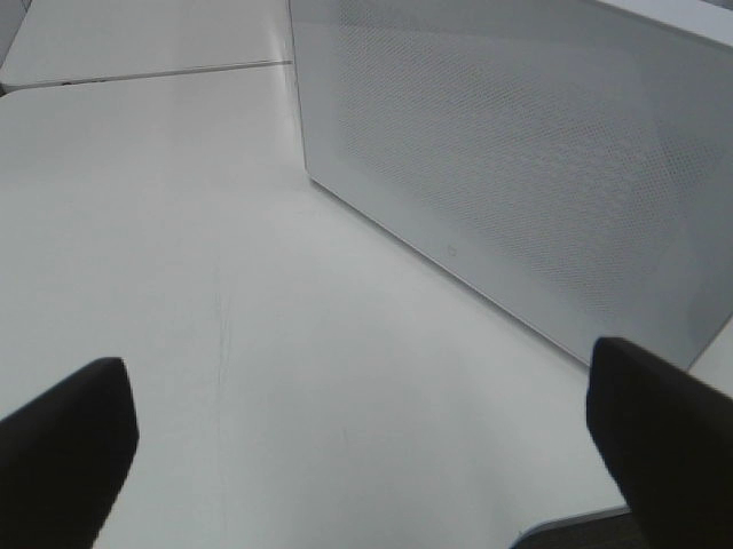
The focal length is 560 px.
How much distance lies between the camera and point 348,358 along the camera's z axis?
420 millimetres

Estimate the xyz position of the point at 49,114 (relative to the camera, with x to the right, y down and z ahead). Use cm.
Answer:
(-35.4, -15.2, 64.2)

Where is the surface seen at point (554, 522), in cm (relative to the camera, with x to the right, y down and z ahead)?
(11.4, 16.3, 34.2)

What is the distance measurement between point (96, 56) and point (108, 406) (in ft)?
2.432

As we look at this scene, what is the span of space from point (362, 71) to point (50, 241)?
31.9 cm

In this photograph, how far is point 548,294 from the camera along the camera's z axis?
395 millimetres

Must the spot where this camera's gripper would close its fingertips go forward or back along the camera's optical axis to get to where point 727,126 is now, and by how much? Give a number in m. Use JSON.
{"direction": "forward", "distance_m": 0.128}

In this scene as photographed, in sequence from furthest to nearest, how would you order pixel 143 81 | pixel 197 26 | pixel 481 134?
pixel 197 26 > pixel 143 81 > pixel 481 134

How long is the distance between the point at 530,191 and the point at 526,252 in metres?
0.051

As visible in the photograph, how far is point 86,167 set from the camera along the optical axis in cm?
57.7

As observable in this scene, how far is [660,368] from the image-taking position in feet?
0.335

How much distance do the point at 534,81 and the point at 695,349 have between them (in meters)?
0.178

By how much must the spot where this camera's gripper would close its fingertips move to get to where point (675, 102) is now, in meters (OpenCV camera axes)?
(0.141, -0.099, 0.139)

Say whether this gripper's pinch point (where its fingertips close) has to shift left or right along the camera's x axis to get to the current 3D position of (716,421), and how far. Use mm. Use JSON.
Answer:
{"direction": "right", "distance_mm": 52}

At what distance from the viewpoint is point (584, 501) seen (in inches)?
13.74

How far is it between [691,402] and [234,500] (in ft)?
1.057

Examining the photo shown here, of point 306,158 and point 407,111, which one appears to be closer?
point 407,111

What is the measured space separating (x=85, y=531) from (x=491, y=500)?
0.299 metres

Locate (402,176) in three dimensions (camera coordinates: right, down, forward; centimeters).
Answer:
(3.0, -5.7, 44.0)

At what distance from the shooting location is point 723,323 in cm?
30.2

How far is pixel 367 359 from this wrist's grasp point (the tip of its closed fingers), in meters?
0.303

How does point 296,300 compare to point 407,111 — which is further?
point 296,300

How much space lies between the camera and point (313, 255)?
19.30 inches

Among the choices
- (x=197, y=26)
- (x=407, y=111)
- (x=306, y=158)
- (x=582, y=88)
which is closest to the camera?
(x=582, y=88)

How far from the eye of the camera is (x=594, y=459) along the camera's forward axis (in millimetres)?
367

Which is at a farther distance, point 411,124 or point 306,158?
point 306,158

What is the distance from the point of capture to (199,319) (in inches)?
17.59
